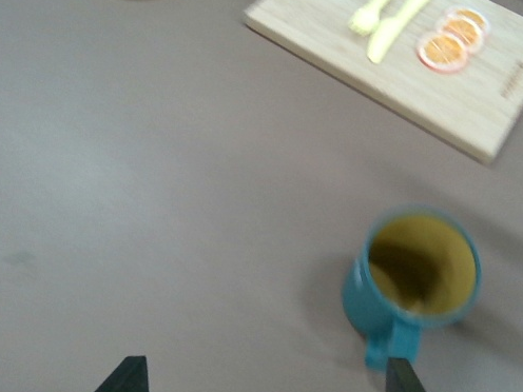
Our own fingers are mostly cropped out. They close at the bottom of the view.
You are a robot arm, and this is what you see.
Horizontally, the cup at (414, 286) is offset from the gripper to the right.
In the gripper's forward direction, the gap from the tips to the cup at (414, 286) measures 20 cm.
